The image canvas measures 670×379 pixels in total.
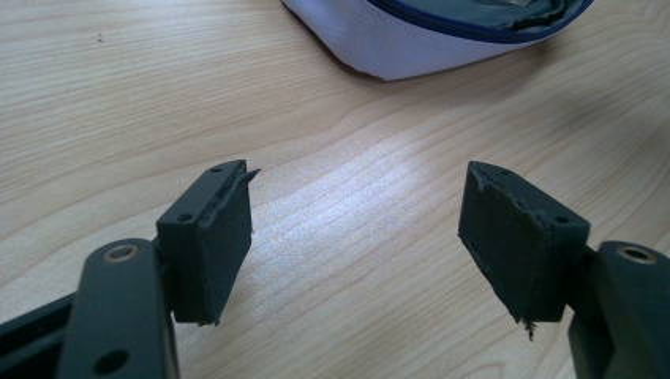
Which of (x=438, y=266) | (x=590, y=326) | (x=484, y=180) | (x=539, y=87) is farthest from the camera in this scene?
(x=539, y=87)

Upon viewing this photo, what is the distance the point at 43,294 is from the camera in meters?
0.11

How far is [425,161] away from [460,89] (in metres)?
0.07

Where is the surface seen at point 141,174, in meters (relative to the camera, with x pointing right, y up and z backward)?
(-0.075, 0.006, -0.132)

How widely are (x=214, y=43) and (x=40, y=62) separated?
0.07 m

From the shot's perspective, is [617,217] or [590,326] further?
[617,217]

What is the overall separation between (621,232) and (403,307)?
0.13m

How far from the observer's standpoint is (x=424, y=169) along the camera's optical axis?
16.7 centimetres

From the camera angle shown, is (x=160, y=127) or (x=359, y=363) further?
(x=160, y=127)

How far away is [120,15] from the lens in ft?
0.55

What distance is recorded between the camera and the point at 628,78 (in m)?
0.26

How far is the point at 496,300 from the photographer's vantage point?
14.2 centimetres

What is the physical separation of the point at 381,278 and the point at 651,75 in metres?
0.29

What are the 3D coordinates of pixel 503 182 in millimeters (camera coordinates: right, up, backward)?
(42, 2, -86)

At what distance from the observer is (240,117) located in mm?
156

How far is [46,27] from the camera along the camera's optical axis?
155 mm

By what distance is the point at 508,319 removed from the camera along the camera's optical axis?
13.9 cm

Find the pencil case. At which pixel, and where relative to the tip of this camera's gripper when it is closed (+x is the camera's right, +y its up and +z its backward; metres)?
[411, 40], offset (0.026, 0.072, -0.050)
